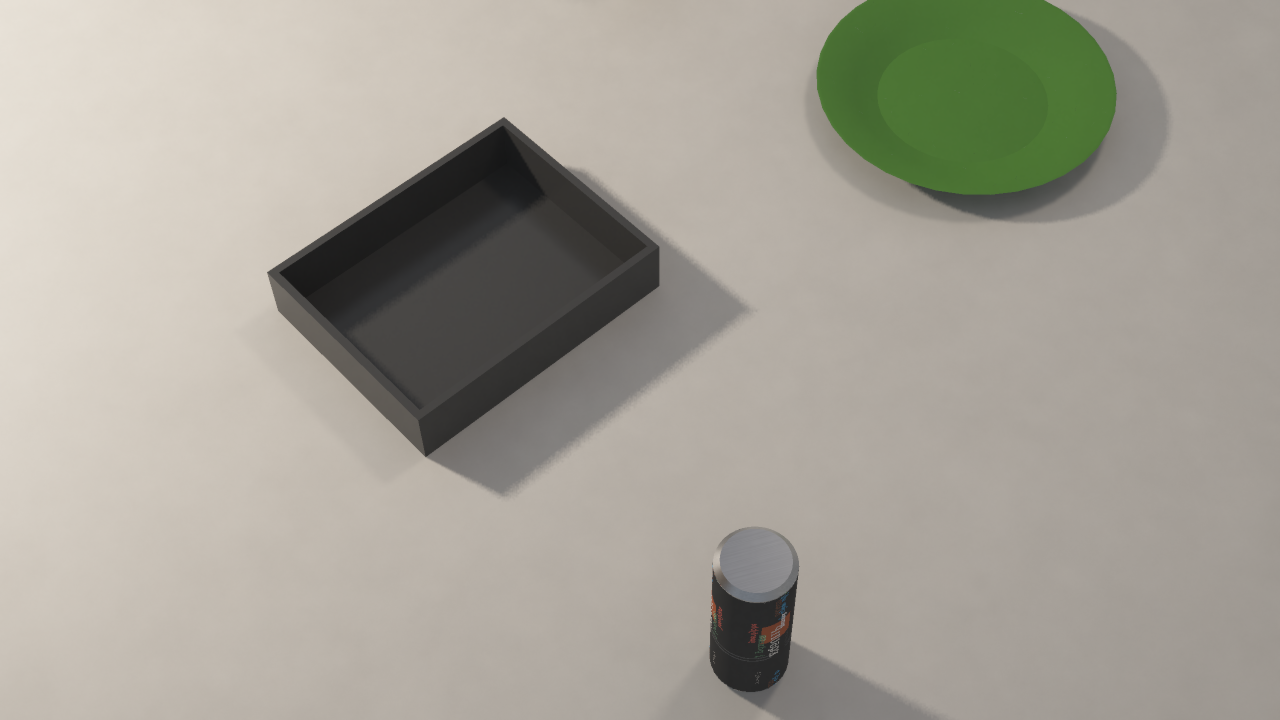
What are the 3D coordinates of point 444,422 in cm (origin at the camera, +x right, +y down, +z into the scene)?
(-14.1, 4.5, 131.2)

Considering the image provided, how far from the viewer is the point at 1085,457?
1.316 m

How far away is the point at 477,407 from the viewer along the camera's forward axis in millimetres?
1332

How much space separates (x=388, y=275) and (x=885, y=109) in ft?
1.425

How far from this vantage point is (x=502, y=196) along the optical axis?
4.805ft

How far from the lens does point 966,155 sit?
4.861ft

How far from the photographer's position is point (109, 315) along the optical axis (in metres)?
1.404

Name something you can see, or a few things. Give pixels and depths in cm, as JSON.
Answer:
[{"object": "can", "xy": [752, 608], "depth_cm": 111.2}, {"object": "tray", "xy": [465, 283], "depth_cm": 141.3}]

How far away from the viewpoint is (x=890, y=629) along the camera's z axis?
1.237 metres

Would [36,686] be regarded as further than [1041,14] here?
No

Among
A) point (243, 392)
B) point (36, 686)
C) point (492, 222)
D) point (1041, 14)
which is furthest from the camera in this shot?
point (1041, 14)

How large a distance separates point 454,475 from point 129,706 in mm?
273

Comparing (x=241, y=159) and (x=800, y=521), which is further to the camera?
(x=241, y=159)

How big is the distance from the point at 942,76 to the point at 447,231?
0.439 meters

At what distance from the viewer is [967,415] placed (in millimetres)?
1338

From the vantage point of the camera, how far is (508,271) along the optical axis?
1420 millimetres

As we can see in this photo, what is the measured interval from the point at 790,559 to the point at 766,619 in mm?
41

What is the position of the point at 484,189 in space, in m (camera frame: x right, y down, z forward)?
(-0.125, -0.137, 1.469)
